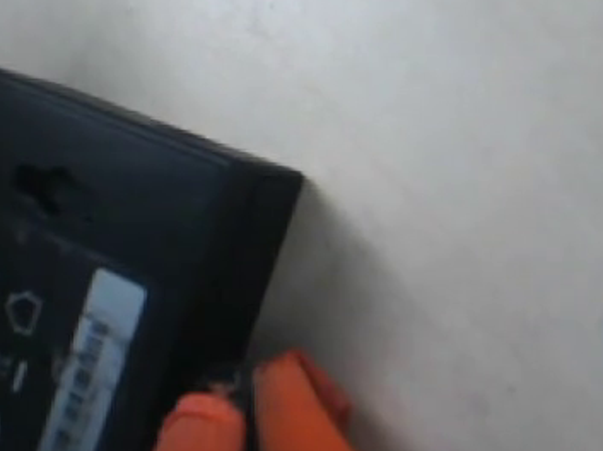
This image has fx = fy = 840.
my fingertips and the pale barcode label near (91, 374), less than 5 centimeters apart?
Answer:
Yes.
